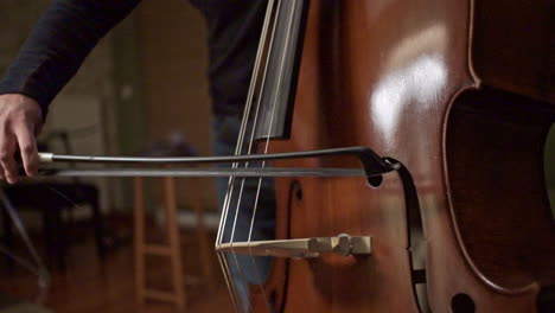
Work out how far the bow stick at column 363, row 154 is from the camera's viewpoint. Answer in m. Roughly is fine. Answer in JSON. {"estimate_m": 1.2}
